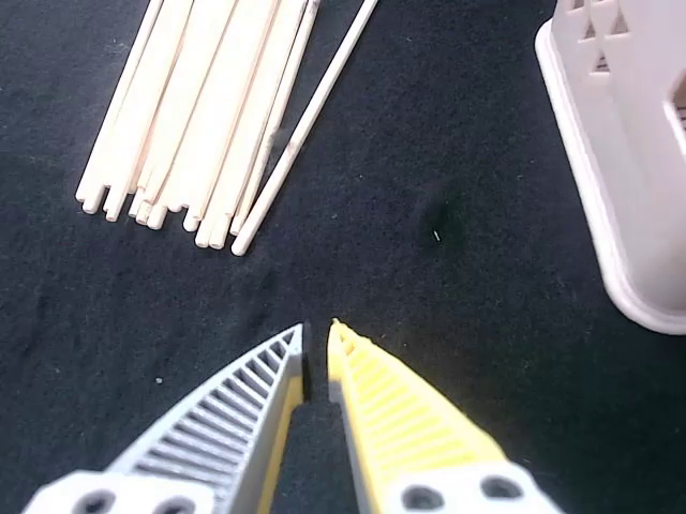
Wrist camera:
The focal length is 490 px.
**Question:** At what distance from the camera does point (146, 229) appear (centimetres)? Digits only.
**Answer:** 20.0

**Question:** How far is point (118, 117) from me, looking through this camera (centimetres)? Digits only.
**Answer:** 22.4

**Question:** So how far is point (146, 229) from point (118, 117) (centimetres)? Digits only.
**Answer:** 6.2

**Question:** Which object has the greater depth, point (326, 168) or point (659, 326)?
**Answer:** point (326, 168)

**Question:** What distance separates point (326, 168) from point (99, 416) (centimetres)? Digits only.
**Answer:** 12.5

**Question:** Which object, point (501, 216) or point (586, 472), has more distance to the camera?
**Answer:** point (501, 216)

